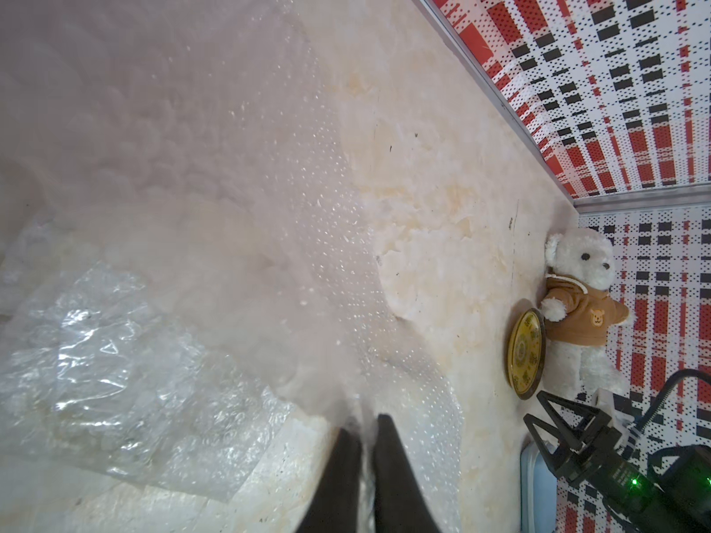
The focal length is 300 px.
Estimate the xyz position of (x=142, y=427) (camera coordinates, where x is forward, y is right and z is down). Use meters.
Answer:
(0.187, -0.129, 0.092)

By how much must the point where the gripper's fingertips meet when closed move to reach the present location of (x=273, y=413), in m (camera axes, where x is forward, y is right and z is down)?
(0.145, -0.068, 0.059)

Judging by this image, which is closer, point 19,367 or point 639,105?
point 19,367

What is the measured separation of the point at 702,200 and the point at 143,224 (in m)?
0.984

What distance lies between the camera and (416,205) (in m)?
0.350

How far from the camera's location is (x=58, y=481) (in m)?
0.165

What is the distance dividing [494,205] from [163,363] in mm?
466

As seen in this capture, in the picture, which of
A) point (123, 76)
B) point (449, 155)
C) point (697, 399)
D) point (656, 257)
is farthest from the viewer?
point (656, 257)

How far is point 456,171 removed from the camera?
1.319 ft

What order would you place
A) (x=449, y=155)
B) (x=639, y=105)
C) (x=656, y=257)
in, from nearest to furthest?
1. (x=449, y=155)
2. (x=639, y=105)
3. (x=656, y=257)

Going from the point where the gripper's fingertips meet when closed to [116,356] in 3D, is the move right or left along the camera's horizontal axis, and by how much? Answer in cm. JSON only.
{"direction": "left", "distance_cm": 14.2}

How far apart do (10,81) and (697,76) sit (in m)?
0.733

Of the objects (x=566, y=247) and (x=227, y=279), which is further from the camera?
(x=566, y=247)

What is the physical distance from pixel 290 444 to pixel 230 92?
0.261 m

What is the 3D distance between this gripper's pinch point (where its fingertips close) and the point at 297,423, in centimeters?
18.1

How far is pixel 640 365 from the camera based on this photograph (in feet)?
2.108

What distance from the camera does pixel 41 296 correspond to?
0.160 meters

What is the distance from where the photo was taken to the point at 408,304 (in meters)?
0.341

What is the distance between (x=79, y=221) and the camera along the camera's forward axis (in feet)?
0.558

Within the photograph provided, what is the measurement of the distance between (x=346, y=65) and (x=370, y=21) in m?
0.063

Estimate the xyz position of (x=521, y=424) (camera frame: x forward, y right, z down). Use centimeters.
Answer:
(54.2, 30.5, 27.2)

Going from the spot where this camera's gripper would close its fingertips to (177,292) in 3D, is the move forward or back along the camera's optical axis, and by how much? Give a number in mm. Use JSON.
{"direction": "forward", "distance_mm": 103}

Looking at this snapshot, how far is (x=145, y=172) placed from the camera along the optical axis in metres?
0.189

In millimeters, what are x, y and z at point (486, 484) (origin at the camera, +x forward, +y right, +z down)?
(464, 206, 320)

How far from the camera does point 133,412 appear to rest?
0.184 metres

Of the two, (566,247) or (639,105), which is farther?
(566,247)

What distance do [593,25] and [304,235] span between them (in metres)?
0.466
